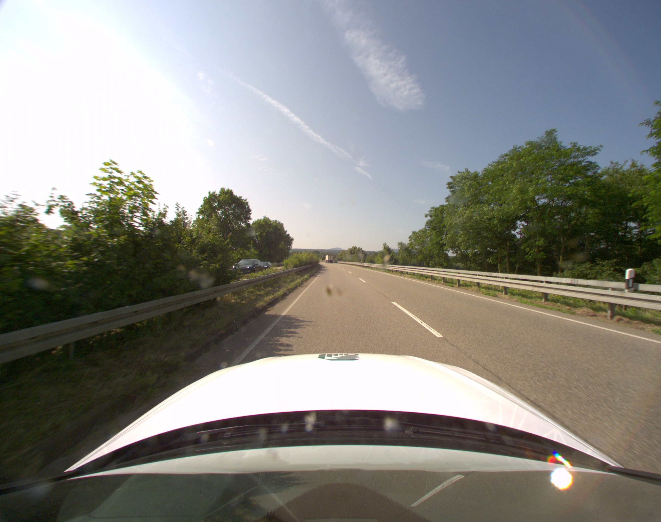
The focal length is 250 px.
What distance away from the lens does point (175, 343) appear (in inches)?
156

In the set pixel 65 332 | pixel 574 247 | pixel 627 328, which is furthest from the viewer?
pixel 574 247

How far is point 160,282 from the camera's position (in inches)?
167

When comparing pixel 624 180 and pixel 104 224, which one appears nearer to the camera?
pixel 104 224

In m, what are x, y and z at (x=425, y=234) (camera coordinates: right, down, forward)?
(19.08, -5.22, 52.24)

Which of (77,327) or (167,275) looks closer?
(77,327)

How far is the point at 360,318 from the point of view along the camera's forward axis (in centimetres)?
648

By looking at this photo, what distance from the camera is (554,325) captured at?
5503mm

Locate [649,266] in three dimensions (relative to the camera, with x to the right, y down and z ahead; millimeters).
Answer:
(20873, 485, 16429)

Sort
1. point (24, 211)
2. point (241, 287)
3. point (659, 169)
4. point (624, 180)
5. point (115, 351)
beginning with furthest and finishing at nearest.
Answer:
point (624, 180) → point (659, 169) → point (241, 287) → point (115, 351) → point (24, 211)

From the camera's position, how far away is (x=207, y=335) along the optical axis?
4544mm

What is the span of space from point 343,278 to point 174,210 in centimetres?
1443

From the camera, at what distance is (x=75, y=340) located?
9.97 feet

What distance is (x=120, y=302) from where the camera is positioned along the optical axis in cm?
360

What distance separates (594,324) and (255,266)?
21506 mm

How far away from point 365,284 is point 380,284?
3.09 feet

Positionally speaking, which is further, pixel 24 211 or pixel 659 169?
pixel 659 169

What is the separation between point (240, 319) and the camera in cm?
594

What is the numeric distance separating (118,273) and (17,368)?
1.47 metres

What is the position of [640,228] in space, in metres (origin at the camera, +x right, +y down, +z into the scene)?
(20.17, -2.01, 16.30)

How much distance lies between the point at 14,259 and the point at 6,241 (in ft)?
0.50

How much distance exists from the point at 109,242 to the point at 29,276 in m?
1.13

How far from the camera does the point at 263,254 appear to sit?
7528 centimetres
